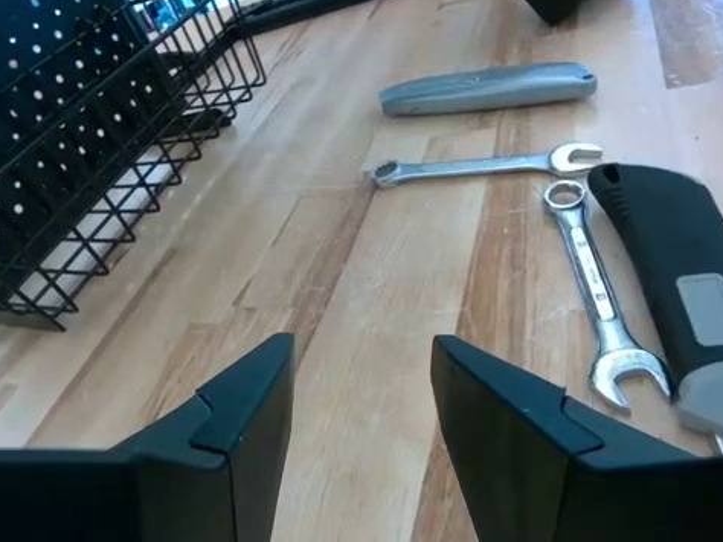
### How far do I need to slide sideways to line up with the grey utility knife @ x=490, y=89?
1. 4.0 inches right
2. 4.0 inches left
1.

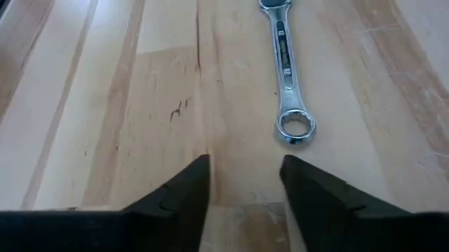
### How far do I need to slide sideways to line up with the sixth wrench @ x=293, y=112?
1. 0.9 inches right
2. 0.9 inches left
1.

